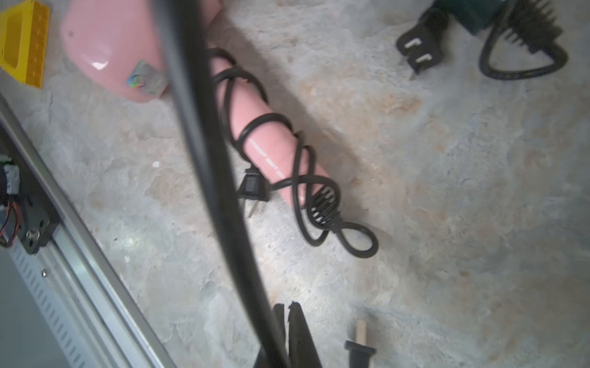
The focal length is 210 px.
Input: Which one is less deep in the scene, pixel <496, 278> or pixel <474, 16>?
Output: pixel <474, 16>
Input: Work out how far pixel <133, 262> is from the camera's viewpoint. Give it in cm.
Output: 23.9cm
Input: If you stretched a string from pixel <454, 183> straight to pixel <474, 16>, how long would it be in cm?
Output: 9.1cm
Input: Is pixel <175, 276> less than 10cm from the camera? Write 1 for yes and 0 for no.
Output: 0
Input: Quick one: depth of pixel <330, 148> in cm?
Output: 16.9cm
